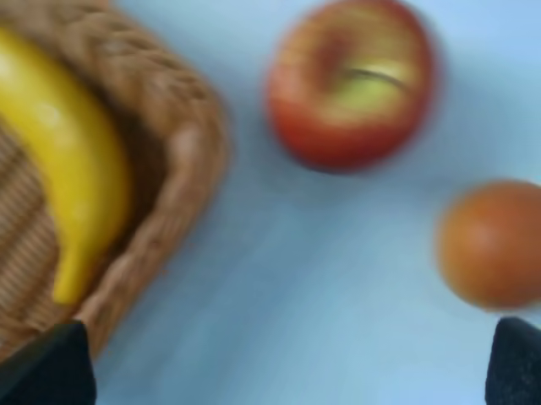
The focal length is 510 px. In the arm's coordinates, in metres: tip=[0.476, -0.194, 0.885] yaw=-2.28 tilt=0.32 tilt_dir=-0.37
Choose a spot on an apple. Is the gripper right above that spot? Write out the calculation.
Apple: at (350, 80)
Going straight down, the gripper lands at: (307, 233)
Error right in the image ≈ 0.019 m
Error up in the image ≈ 0.073 m
Image right, in the arm's axes = (cos(yaw), sin(yaw)) = (cos(-2.28), sin(-2.28)) = (-0.651, -0.759)
Image up, in the arm's axes = (-sin(yaw), cos(yaw)) = (0.759, -0.651)
Move = error right × image right + error up × image up = 0.019 × (-0.651, -0.759) + 0.073 × (0.759, -0.651) = (0.043, -0.062) m
Goal = tip + move = (0.476, -0.194) + (0.043, -0.062) = (0.519, -0.256) m
Distance to move = √(0.043² + (-0.062)²) = 0.075 m
Lined up (within 0.02 m)? 0.075 ≥ 0.02, so no
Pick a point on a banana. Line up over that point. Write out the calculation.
Banana: at (68, 160)
Going straight down, the gripper lands at: (307, 233)
Error right in the image ≈ -0.111 m
Error up in the image ≈ 0.040 m
Image right, in the arm's axes = (cos(yaw), sin(yaw)) = (cos(-2.28), sin(-2.28)) = (-0.651, -0.759)
Image up, in the arm's axes = (-sin(yaw), cos(yaw)) = (0.759, -0.651)
Move = error right × image right + error up × image up = -0.111 × (-0.651, -0.759) + 0.040 × (0.759, -0.651) = (0.103, 0.058) m
Goal = tip + move = (0.476, -0.194) + (0.103, 0.058) = (0.579, -0.136) m
Distance to move = √(0.103² + 0.058²) = 0.118 m
Lined up before moving (within 0.02 m)? 0.118 ≥ 0.02, so no
